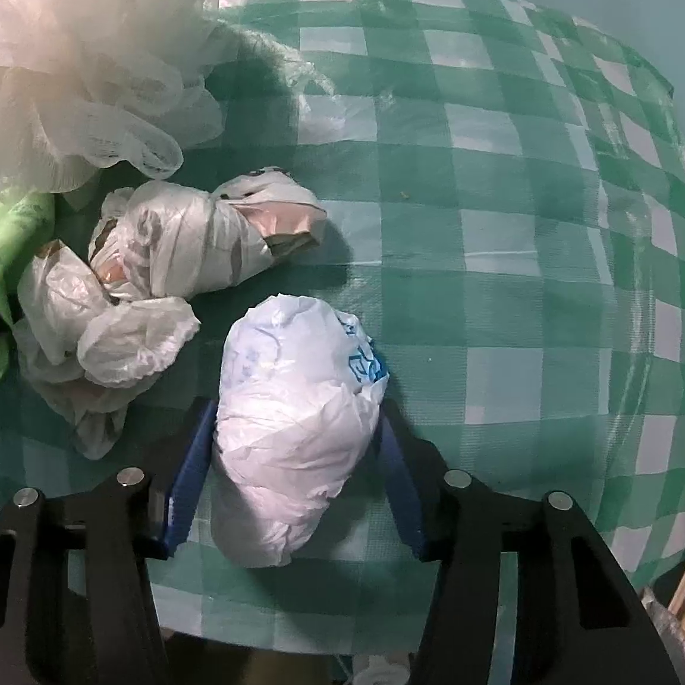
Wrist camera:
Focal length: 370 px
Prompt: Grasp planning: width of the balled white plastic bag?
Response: 5 centimetres

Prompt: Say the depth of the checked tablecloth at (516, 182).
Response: 13 centimetres

